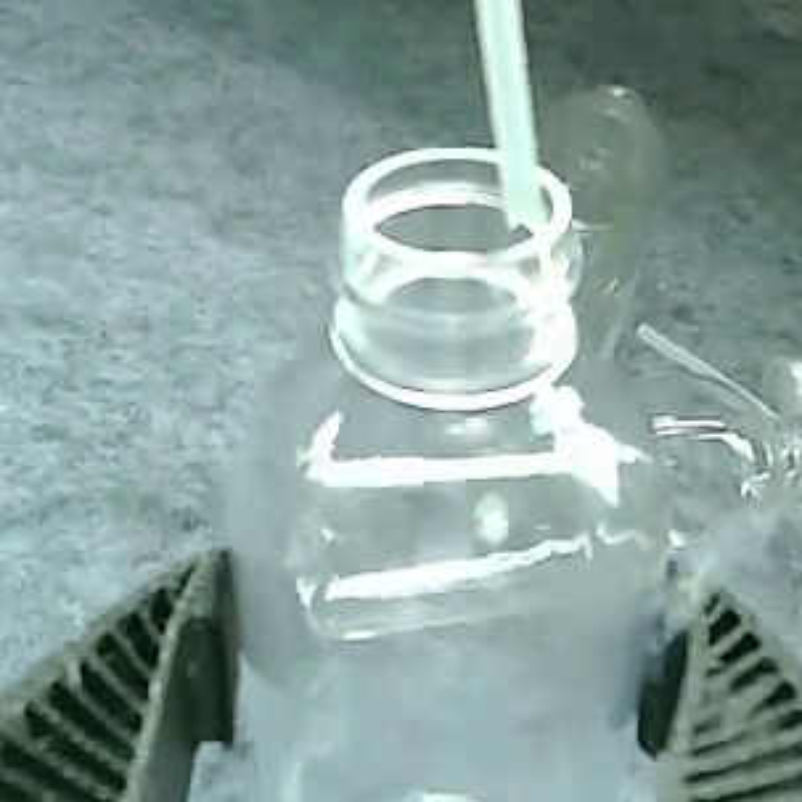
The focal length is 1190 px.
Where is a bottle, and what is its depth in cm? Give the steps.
Position in the image: (448, 498)
Edges: (236, 571), (663, 571)
Apparent size = 663 − 236 = 427 px
Real size ≈ 4.0 cm
Distance = focal length × real size / apparent size = 1190 × 4.0 / 427 = 11.1 cm
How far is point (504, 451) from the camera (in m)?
0.102
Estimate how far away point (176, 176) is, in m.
0.325
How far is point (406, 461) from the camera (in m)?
0.103
